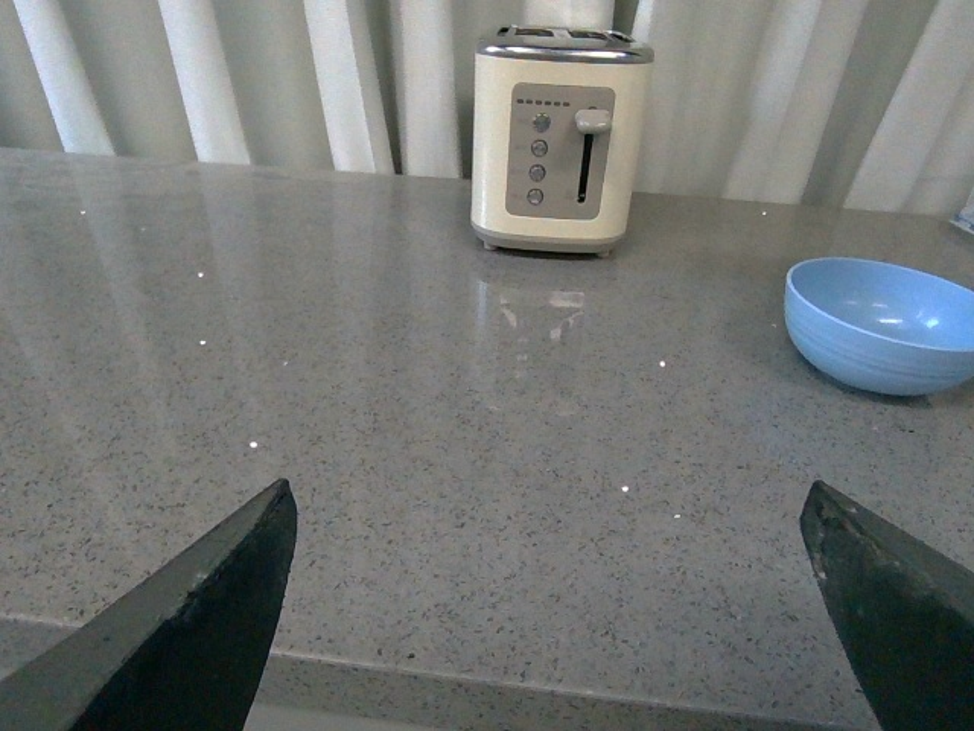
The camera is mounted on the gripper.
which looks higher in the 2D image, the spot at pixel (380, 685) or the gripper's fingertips The gripper's fingertips are higher in the 2D image.
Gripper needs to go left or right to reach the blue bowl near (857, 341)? Right, I think.
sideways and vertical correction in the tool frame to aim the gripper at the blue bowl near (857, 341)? It's 21.2 cm to the right and 9.3 cm down.
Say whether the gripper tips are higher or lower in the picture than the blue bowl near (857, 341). The gripper tips are lower in the picture.
